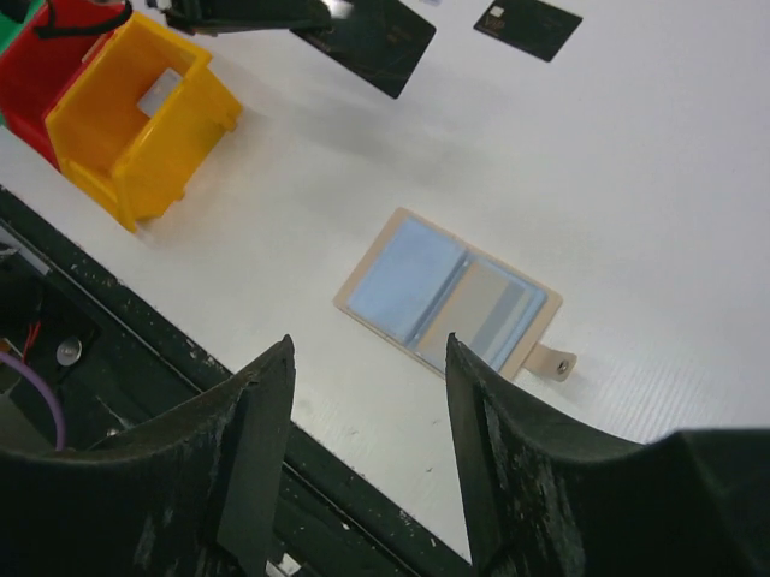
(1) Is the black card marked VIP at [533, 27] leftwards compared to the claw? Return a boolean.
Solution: false
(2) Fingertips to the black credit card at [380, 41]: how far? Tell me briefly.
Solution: 24.7 cm, roughly.
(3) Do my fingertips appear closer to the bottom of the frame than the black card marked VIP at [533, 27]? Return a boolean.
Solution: True.
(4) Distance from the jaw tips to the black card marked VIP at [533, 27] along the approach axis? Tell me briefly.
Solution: The black card marked VIP at [533, 27] is 38.4 cm ahead.
